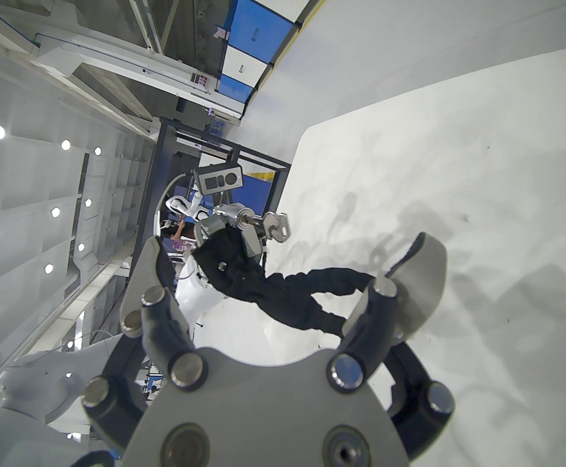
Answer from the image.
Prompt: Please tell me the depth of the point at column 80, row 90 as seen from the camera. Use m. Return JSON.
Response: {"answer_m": 3.73}

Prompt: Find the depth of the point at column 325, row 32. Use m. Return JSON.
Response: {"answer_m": 2.57}

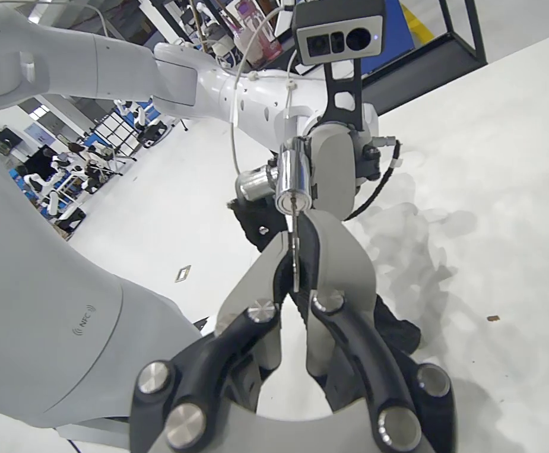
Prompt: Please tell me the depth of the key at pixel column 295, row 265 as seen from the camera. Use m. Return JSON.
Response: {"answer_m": 0.11}

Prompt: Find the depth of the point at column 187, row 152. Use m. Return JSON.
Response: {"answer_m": 3.83}

